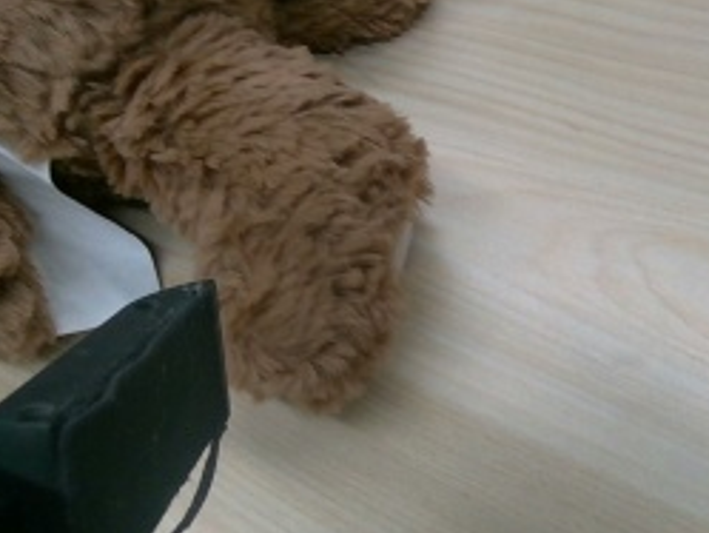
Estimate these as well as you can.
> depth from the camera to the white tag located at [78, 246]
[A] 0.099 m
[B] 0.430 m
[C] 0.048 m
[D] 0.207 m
[D]
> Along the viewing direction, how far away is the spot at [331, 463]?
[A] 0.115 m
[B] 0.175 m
[B]
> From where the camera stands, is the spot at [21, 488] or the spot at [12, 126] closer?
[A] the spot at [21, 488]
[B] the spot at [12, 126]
[A]
